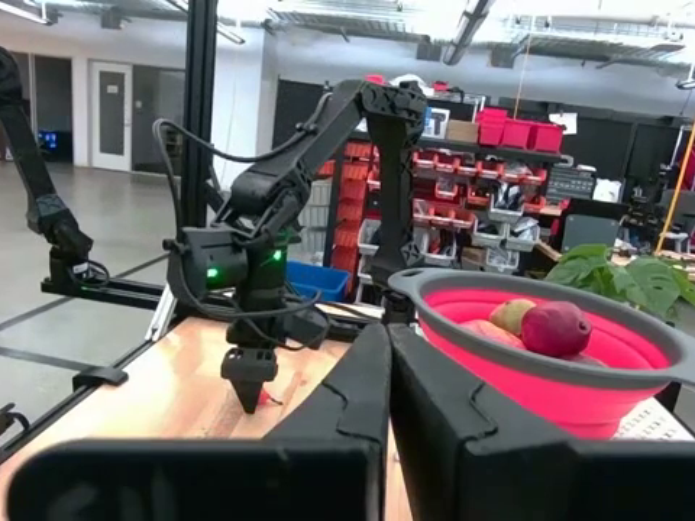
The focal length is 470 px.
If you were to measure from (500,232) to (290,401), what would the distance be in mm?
2024

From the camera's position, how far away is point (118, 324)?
107.38 inches

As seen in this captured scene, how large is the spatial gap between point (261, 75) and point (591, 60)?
3.53m

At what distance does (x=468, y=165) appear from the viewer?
2.46 m

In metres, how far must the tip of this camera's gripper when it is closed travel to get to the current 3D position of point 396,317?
0.67

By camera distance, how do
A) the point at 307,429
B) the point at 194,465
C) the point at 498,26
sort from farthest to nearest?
the point at 498,26, the point at 307,429, the point at 194,465

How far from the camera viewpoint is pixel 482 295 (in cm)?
44.2

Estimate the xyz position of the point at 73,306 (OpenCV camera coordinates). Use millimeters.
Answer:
(-1745, 291, 2911)

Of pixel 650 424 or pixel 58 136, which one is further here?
pixel 58 136

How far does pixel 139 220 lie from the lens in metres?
4.41

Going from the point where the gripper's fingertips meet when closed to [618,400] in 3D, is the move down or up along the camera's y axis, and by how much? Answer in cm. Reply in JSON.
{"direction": "down", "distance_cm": 6.5}

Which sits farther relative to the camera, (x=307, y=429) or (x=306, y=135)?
(x=306, y=135)

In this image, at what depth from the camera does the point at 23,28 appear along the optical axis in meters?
5.32

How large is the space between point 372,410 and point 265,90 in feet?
18.79

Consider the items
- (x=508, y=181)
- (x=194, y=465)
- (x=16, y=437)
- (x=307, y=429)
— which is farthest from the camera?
(x=508, y=181)

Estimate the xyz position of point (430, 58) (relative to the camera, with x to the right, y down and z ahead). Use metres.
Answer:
(0.902, -2.191, 5.082)

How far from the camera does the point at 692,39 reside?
4617 millimetres

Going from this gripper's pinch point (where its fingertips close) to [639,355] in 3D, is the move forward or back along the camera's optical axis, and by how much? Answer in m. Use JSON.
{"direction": "forward", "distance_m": 0.257}

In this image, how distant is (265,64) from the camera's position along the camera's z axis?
5303 mm

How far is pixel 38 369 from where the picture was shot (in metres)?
2.14

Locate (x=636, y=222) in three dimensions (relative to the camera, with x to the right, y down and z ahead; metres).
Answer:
(1.873, -0.248, 3.040)

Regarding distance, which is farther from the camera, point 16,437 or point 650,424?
point 16,437

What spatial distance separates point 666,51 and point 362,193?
3.91 m

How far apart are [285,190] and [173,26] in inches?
224.49

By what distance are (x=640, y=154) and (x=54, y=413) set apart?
5639mm

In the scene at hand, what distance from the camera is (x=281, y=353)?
2.348 ft

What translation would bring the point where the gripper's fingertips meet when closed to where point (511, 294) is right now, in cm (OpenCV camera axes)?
(14.7, 1.3, 33.5)
